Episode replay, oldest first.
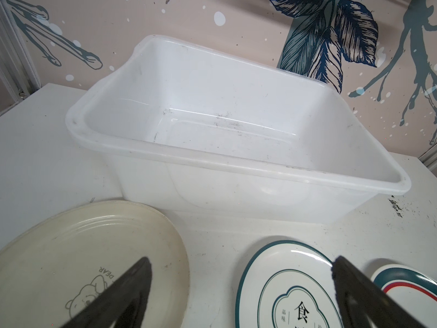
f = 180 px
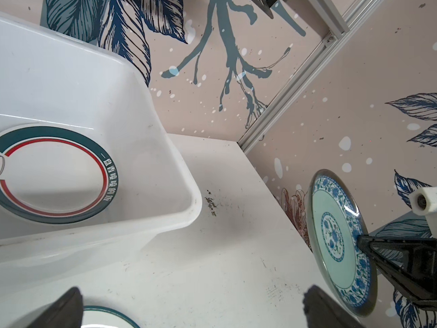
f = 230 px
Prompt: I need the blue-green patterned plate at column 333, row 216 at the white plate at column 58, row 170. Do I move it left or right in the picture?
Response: Left.

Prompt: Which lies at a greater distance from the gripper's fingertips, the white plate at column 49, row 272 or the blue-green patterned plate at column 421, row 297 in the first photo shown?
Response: The blue-green patterned plate.

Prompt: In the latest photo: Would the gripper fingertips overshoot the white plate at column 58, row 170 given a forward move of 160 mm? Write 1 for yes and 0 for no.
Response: 0

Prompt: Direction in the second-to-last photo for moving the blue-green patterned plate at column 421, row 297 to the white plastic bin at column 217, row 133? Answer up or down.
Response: Up.

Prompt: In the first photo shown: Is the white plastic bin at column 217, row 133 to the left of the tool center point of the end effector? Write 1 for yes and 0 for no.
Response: 1

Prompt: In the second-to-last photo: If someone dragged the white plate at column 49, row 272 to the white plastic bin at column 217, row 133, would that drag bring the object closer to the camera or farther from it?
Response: Farther.

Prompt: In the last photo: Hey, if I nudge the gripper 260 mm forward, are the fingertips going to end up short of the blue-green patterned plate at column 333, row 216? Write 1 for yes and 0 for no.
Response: 0

